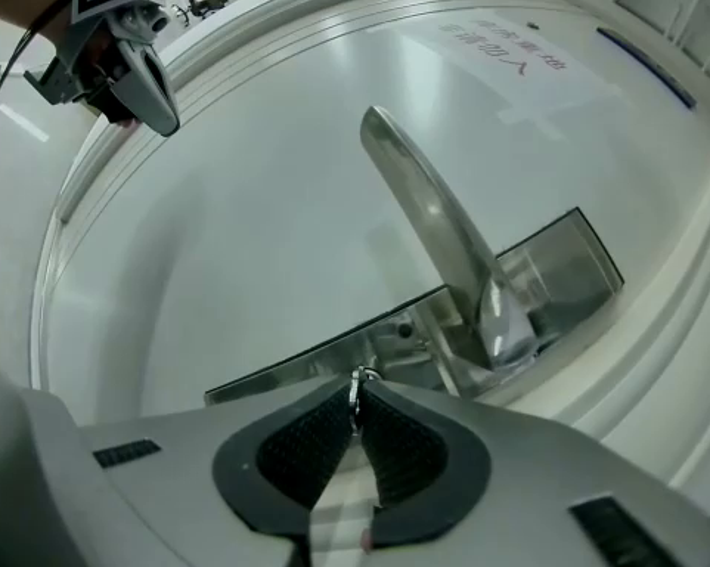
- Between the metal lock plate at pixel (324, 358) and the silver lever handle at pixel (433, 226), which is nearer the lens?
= silver lever handle
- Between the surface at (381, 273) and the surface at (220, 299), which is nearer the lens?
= surface at (381, 273)
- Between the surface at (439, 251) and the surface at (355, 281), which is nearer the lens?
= surface at (439, 251)
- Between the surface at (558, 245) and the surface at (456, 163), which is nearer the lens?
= surface at (558, 245)
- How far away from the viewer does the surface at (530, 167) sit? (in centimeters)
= 14.1
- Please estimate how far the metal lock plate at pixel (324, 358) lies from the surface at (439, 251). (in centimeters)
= 10.3
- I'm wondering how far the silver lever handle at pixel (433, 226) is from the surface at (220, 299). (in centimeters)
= 18.4
